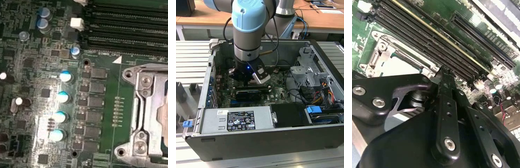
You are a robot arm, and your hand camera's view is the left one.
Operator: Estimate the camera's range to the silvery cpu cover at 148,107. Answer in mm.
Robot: approx. 183 millimeters
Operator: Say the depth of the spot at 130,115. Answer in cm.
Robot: approx. 18.9 centimeters
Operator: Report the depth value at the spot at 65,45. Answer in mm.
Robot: approx. 204 millimeters
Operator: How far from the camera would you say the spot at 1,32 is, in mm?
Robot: approx. 211 millimeters
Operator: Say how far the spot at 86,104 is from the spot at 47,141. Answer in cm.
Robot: approx. 3.7 centimeters
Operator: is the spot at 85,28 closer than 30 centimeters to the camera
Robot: yes
